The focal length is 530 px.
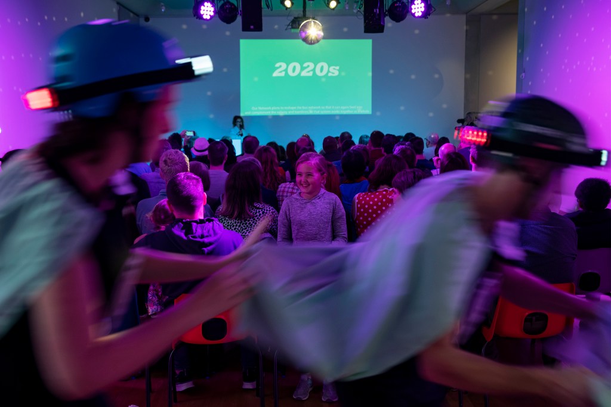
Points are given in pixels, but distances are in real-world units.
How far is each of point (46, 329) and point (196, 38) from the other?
12.7 meters

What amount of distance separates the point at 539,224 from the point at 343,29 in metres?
10.5

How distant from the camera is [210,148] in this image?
15.8 ft

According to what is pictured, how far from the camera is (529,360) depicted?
395cm

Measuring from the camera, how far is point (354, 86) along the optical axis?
41.9 feet

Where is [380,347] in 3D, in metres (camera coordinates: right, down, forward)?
(0.15, 0.28, 1.05)

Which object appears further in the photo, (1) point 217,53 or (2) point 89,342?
(1) point 217,53

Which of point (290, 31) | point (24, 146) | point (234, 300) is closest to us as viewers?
point (234, 300)

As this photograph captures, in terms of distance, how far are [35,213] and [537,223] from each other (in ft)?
9.75

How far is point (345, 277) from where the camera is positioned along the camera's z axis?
48.3 inches

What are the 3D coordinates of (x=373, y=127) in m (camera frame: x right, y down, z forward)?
(1.67, -1.85, 13.00)

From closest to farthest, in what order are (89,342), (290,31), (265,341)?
1. (89,342)
2. (265,341)
3. (290,31)

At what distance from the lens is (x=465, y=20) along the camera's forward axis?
502 inches

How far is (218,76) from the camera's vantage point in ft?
41.6

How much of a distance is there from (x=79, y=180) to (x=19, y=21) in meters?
7.00

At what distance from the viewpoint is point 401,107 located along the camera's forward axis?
1301 cm

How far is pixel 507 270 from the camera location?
1448mm

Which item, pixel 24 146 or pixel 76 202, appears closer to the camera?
pixel 76 202

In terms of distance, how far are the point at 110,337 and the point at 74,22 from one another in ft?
30.2

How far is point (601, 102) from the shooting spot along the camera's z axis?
20.8ft

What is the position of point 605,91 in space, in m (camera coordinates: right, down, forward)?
(3.50, -1.31, 6.21)

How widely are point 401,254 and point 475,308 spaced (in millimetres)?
301
